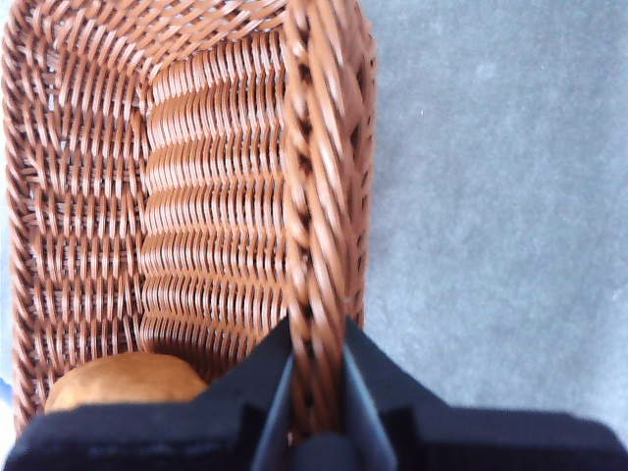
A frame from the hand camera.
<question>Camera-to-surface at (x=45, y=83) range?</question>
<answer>~199mm.</answer>
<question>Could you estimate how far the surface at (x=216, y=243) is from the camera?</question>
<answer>~186mm.</answer>
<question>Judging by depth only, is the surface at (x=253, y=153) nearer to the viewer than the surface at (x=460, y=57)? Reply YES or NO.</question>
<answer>YES.</answer>
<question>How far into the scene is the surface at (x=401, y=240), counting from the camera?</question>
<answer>~264mm.</answer>
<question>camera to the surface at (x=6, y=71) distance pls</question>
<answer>~188mm.</answer>
